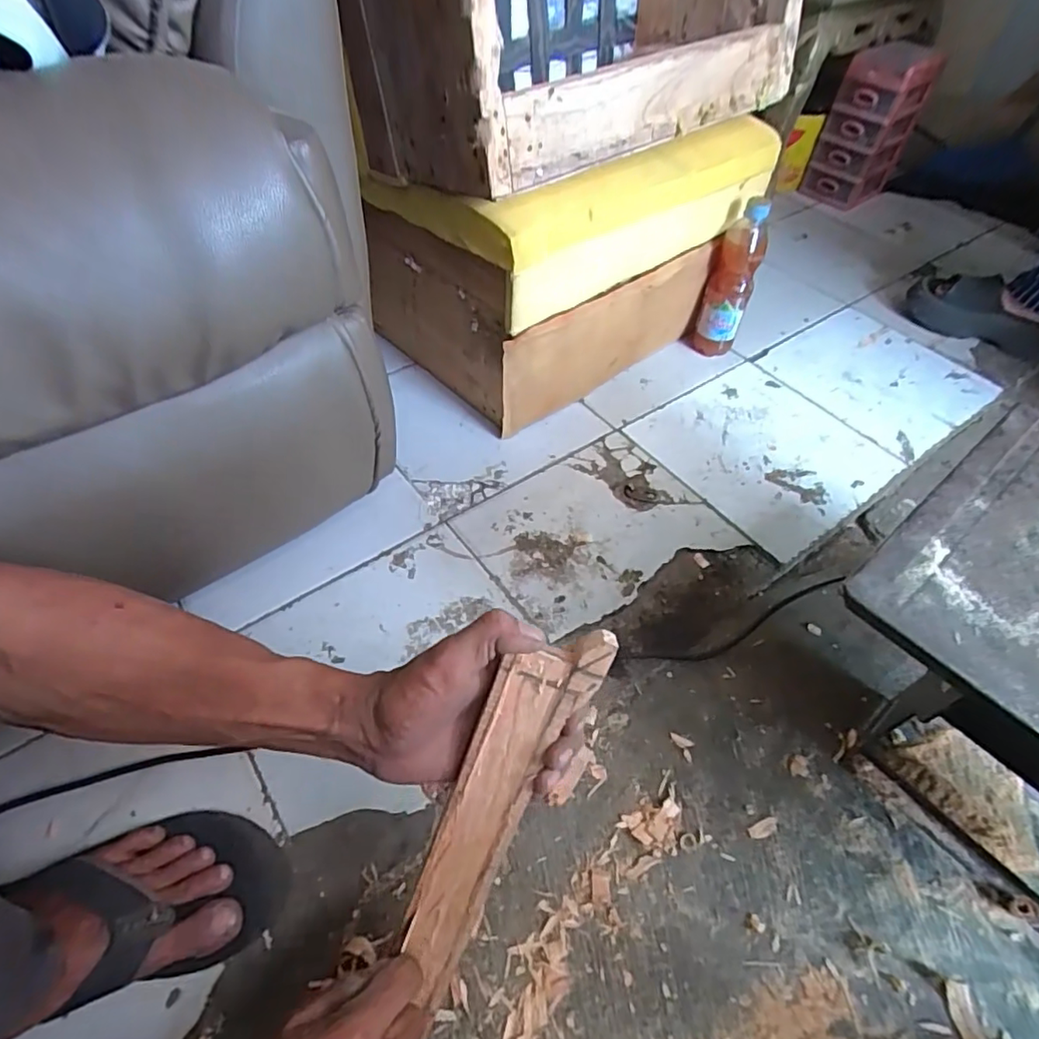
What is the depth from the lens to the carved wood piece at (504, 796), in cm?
35.6
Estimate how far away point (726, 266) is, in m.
0.858
